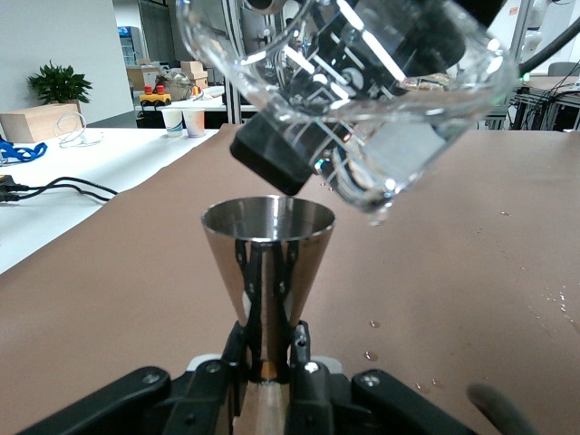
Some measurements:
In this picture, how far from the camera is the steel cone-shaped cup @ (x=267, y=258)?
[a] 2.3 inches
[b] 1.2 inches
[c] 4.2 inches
c
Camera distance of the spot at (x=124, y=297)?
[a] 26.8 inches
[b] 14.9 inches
b
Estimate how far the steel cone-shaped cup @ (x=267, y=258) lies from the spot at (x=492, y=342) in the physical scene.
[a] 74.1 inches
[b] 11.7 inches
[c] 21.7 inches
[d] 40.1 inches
b
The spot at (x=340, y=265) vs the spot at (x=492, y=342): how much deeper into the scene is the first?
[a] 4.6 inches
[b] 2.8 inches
a
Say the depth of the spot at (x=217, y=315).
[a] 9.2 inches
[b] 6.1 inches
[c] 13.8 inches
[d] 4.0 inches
c
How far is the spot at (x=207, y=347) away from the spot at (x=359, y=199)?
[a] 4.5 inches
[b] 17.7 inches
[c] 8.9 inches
c
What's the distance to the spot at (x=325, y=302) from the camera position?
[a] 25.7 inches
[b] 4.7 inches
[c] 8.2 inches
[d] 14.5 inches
d
